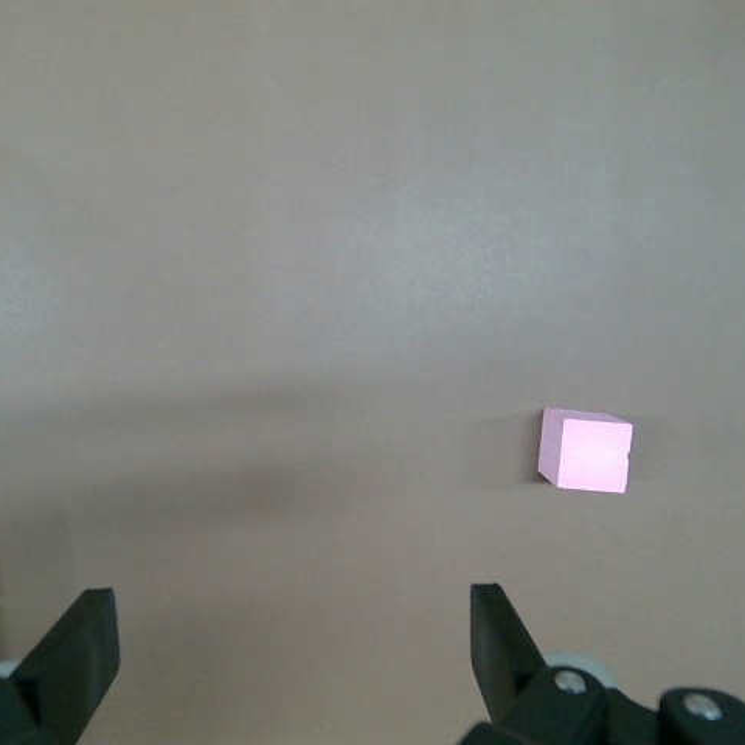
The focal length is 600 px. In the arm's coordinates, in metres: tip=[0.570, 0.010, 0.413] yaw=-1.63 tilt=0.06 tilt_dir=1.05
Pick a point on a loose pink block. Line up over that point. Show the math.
Loose pink block: at (584, 450)
Spot straight below the gripper: (345, 398)
Gap right in the picture: about 0.210 m
Gap up in the picture: about -0.041 m
Picture right, in the arm's axes = (cos(yaw), sin(yaw)) = (cos(-1.63), sin(-1.63)) = (-0.059, -0.998)
Picture up, in the arm's axes = (-sin(yaw), cos(yaw)) = (0.998, -0.059)
Move = gap right * picture right + gap up * picture up = 0.210 * (-0.059, -0.998) + (-0.041) * (0.998, -0.059) = (-0.053, -0.207) m
New position = tip + move = (0.570, 0.010) + (-0.053, -0.207) = (0.517, -0.197) m
Length of the move = sqrt((-0.053)^2 + (-0.207)^2) = 0.214 m
Lined up to begin with (within 0.02 m)? 0.214 >= 0.02, so no
